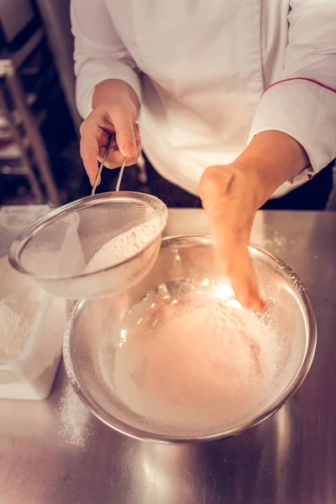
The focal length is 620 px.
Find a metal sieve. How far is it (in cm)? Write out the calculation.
Pixel: (93, 243)
Edge pixels: (21, 271), (167, 212)
Size in pixels = sqrt((167 - 21)**2 + (271 - 212)**2) = 157 px
True size ~ 18.5 cm
Distance = focal length * true size / size in pixels = 620 * 18.5 / 157 = 73.1 cm
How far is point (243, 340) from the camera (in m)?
0.713
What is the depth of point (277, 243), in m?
0.870
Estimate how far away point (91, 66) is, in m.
0.896
